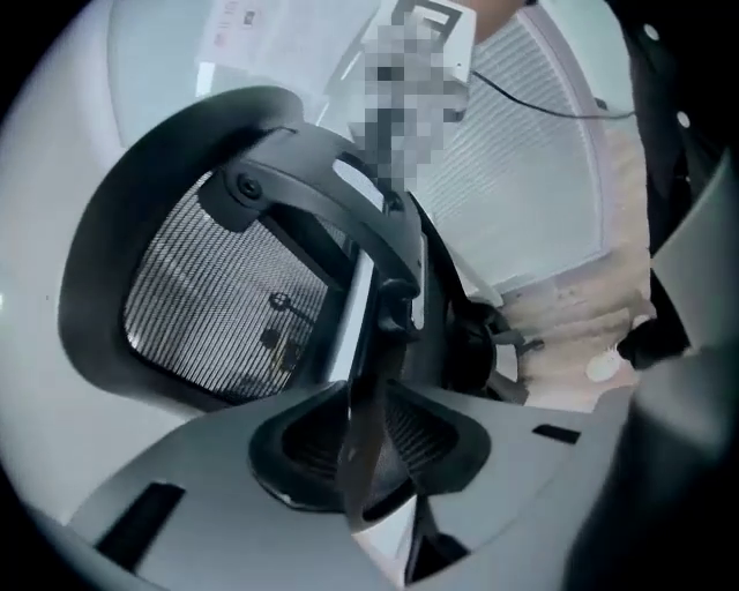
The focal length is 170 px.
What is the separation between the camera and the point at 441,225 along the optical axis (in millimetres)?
679

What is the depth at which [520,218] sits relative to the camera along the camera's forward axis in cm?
56.2

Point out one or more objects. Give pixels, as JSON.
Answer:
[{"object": "mesh", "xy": [208, 287]}]
